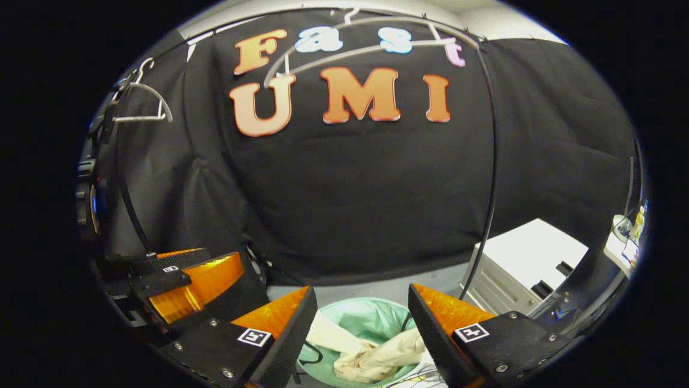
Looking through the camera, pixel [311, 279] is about 112.9 cm away.
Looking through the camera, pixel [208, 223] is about 78.5 cm away.
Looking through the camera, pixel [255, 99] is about 69.8 cm away.
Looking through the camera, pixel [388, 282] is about 109.8 cm away.
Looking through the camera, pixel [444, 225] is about 104.6 cm away.
